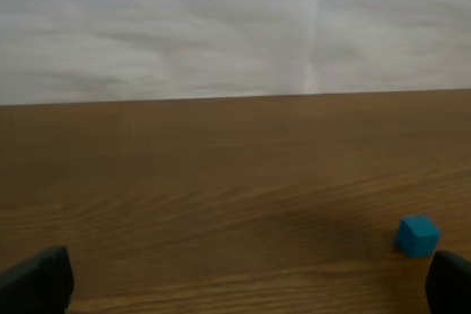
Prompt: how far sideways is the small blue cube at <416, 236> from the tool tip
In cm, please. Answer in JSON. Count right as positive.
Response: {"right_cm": 14.3}

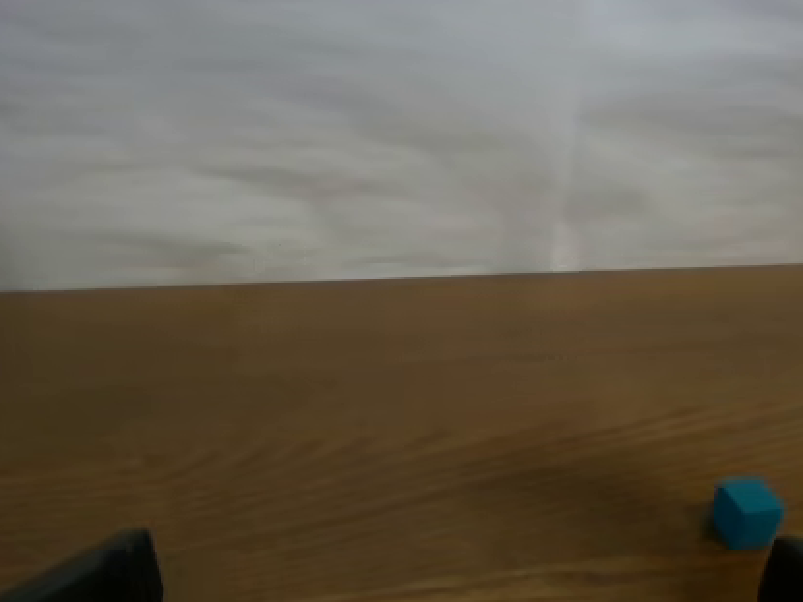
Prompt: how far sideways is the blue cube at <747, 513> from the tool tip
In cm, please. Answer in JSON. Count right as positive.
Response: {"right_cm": 14.5}

